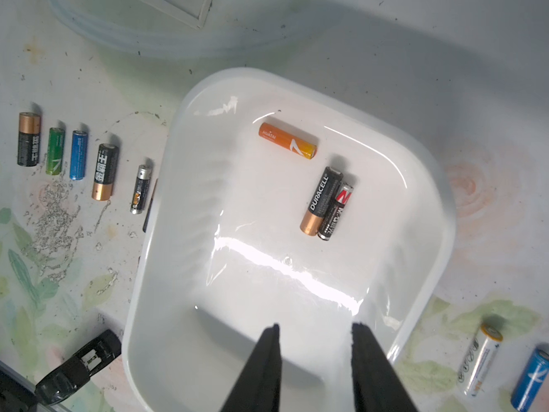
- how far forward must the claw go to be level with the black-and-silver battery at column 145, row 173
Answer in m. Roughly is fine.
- 0.17 m
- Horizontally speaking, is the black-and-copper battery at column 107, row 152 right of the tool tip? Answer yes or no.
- no
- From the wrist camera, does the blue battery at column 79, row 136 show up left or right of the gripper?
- left
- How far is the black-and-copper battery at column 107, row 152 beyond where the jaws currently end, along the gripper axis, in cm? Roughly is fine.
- 17 cm
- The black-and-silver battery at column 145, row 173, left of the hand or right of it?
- left
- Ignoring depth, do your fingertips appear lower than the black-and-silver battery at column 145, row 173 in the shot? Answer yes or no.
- yes
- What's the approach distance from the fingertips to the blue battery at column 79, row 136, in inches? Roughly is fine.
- 7 in
